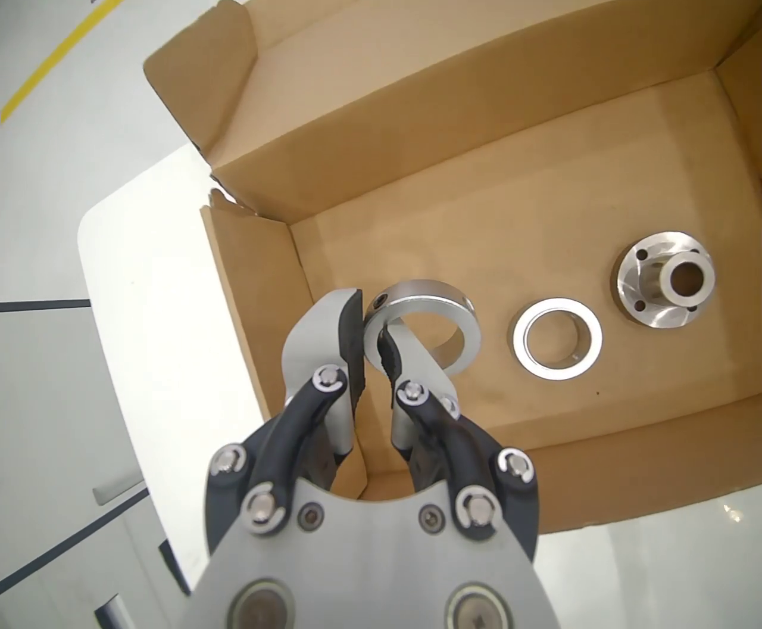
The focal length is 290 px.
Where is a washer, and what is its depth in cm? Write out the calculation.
Pixel: (586, 352)
Edges: (512, 338), (602, 338)
Span in pixels = 602 - 512 = 90 px
Actual span: about 5.0 cm
Depth = focal length * actual span / span in pixels = 290 * 5.0 / 90 = 16.1 cm
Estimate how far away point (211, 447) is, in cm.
25.4
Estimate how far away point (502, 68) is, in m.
0.135
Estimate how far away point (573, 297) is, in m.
0.174
